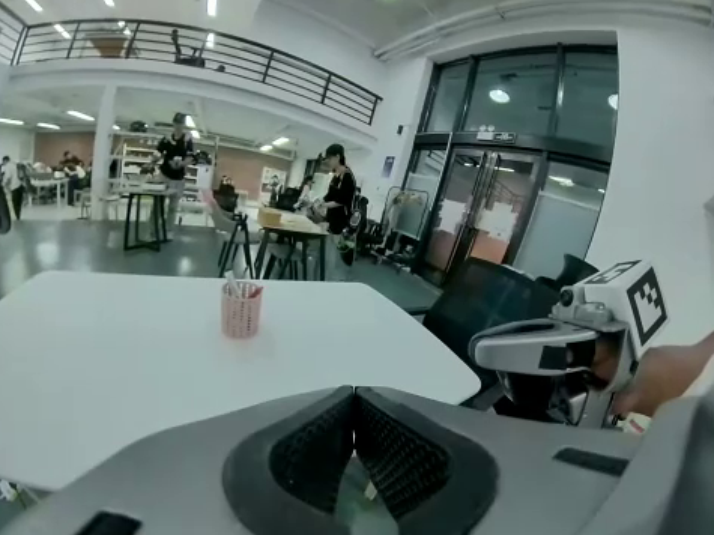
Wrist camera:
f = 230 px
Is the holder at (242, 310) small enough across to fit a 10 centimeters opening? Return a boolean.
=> true
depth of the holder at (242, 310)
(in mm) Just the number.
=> 426
